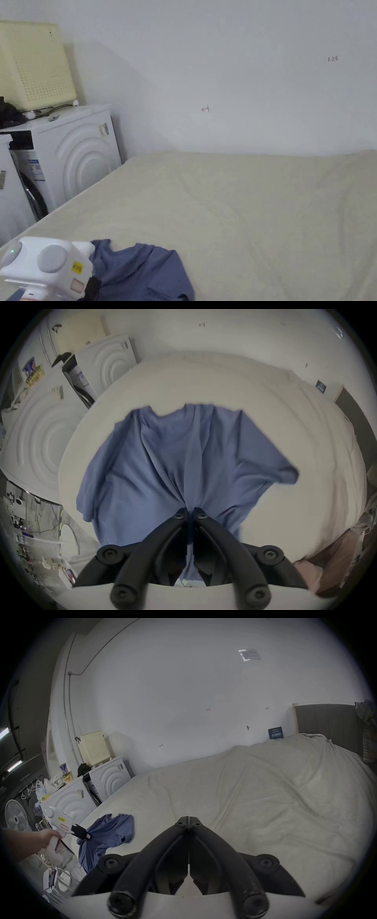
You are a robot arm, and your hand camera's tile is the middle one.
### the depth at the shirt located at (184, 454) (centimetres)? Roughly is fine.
20

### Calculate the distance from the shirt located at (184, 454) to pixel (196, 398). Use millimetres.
172

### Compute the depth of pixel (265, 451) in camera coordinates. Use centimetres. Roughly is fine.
19

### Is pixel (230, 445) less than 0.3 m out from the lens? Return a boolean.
True

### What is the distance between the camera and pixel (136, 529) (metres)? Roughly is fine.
0.16

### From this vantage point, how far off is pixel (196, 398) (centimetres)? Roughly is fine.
27

